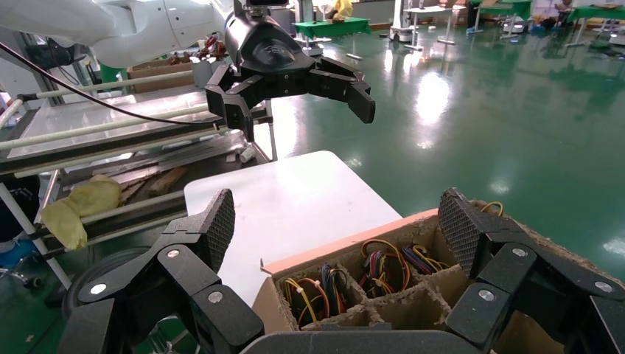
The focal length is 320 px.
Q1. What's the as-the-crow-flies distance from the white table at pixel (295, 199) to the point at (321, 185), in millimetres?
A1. About 121 mm apart.

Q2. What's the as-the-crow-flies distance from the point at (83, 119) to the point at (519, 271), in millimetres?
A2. About 1744 mm apart.

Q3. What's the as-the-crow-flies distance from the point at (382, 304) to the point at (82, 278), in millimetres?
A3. About 1043 mm apart.

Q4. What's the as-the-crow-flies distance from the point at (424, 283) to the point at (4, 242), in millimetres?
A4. About 2059 mm apart.

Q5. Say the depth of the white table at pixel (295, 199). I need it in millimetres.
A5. I'd say 1096 mm.

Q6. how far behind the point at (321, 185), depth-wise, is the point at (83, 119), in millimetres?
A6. Estimated 260 mm.

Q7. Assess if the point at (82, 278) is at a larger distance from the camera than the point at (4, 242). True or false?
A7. False

